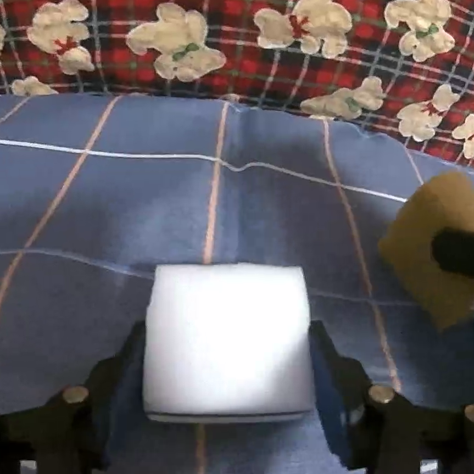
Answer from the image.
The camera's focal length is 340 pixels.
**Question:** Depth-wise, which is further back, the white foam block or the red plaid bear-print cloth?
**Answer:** The red plaid bear-print cloth sits farther back.

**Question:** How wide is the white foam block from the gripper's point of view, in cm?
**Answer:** roughly 5.2 cm

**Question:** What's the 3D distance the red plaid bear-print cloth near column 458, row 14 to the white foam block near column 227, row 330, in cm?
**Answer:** approx 30.6 cm

